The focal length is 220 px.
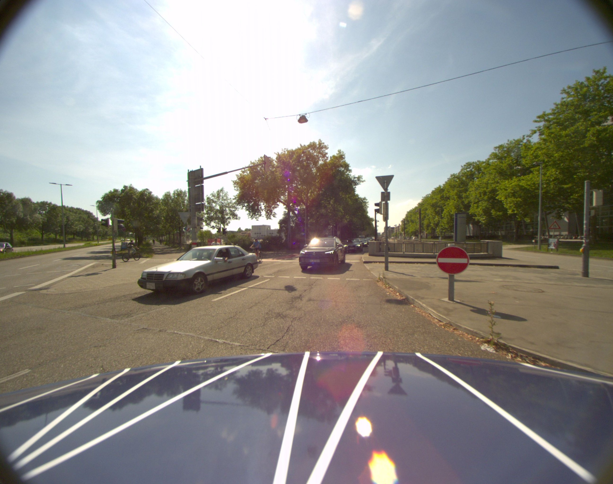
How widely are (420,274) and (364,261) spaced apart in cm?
436

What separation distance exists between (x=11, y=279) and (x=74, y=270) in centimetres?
315

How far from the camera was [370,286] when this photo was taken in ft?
24.2

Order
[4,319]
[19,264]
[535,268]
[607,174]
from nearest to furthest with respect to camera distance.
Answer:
[4,319]
[535,268]
[19,264]
[607,174]

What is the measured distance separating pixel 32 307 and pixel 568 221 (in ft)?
261

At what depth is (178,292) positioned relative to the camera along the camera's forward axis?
5.80m

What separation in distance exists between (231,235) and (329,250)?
2295 centimetres

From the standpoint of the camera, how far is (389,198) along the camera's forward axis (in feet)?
32.4

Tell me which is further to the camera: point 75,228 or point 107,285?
point 75,228

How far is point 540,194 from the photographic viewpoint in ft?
69.6

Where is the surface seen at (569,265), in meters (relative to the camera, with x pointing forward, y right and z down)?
(12.02, 14.60, 1.17)

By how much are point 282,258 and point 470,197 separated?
41.5 metres

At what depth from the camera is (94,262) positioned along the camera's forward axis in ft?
59.4

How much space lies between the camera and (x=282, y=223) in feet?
111

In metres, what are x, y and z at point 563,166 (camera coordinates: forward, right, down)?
(21.94, 26.09, -7.98)

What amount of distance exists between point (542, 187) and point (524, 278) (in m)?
25.8

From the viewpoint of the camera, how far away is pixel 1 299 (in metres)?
6.74

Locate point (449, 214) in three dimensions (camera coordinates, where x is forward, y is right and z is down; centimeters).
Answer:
(4867, 3200, -665)

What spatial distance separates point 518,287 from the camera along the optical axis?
6055 millimetres

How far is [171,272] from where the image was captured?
19.9 ft

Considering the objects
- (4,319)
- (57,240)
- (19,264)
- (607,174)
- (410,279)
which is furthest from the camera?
(57,240)

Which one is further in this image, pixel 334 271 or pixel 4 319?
pixel 334 271
